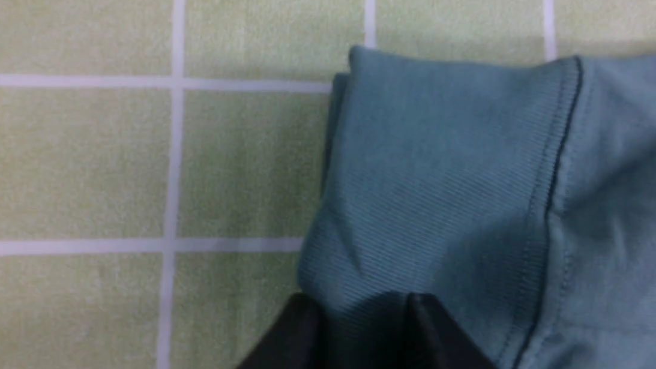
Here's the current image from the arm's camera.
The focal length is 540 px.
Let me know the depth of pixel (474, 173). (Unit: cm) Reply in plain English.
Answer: Close to 11.3 centimeters.
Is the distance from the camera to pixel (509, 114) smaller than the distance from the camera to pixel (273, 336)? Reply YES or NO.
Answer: NO.
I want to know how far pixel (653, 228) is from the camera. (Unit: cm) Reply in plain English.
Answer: I'd estimate 11.3 centimeters.
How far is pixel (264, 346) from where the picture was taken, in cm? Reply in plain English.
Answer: Depth: 9.2 centimeters.
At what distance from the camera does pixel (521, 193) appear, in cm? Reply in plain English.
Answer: Maybe 11.6 centimeters.
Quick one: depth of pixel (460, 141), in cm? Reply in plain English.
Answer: I'd estimate 11.4 centimeters.
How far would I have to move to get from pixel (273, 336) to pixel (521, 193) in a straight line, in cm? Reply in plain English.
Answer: My estimate is 6.1 centimeters.
